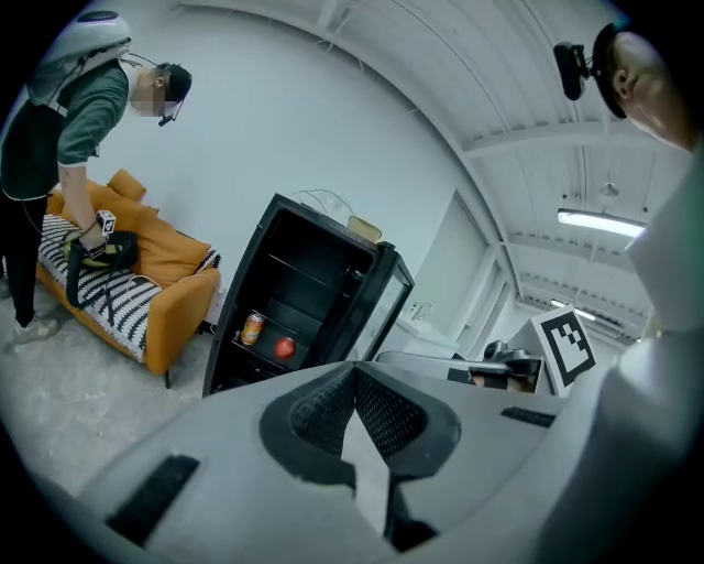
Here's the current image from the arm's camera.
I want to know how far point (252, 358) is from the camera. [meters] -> roughly 0.748 m
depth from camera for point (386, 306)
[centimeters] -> roughly 67.0 cm
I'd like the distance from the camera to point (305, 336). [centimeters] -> roughly 73.7 cm
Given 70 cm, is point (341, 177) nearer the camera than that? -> no
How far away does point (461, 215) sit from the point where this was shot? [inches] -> roughly 80.9 in
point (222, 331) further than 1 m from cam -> no
